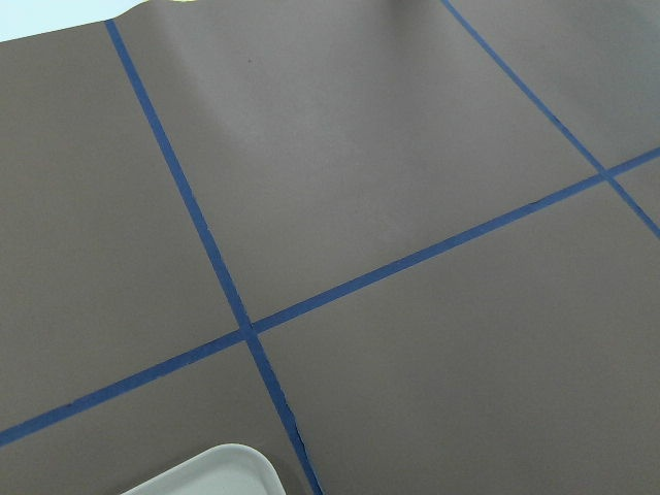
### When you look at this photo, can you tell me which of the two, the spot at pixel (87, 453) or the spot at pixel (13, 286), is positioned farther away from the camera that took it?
the spot at pixel (13, 286)

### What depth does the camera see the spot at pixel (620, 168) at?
508 millimeters

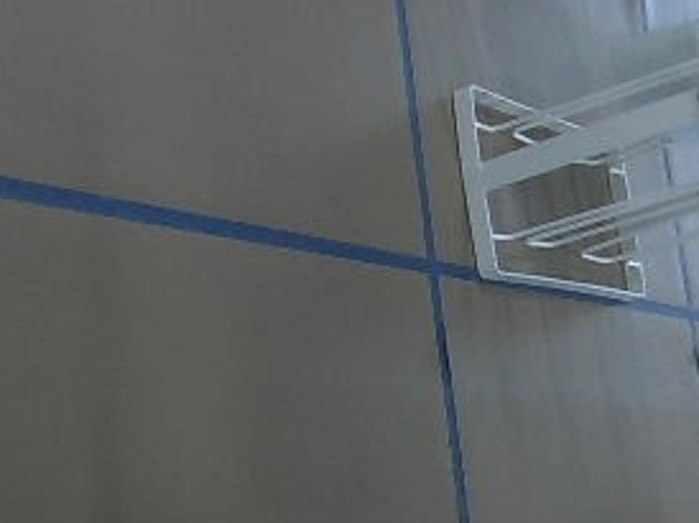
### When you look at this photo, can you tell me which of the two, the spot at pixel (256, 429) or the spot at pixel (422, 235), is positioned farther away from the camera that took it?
the spot at pixel (422, 235)

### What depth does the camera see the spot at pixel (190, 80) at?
610 millimeters

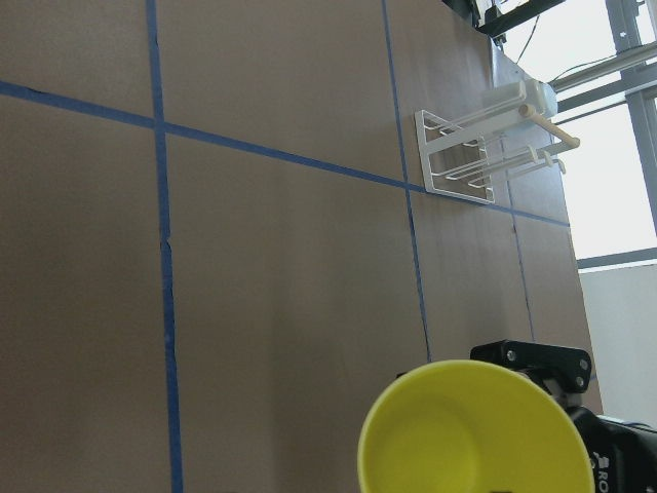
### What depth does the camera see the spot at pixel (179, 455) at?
383 millimeters

